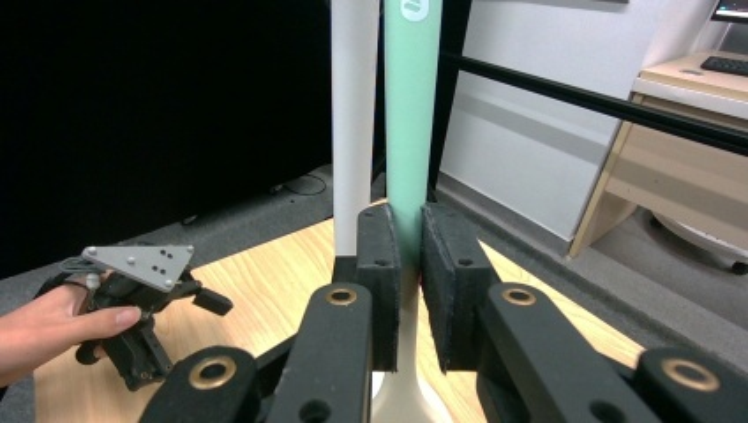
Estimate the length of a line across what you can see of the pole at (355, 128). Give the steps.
Physical size ≈ 1.9 cm
Endpoints: (332, 128), (373, 128)
Size in pixels = 373 − 332 = 41 px
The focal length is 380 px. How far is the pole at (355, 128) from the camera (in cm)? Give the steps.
Depth = focal length × physical size / size in pixels = 380 × 1.9 / 41 = 17.6 cm
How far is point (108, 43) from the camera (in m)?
1.128
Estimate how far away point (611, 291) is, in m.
1.409
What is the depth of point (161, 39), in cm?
121.0
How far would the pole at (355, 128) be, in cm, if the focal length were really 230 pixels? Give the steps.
Depth = focal length × physical size / size in pixels = 230 × 1.9 / 41 = 10.7 cm
